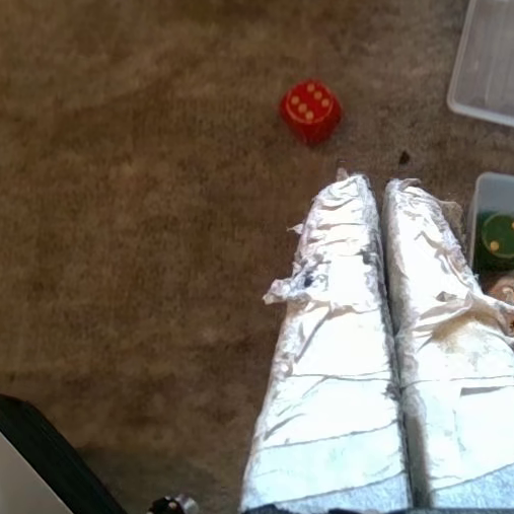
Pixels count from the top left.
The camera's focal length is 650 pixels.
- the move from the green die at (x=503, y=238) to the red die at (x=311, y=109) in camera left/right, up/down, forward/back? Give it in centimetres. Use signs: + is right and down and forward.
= (-18.2, -13.1, +4.6)
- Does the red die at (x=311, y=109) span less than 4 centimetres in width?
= no
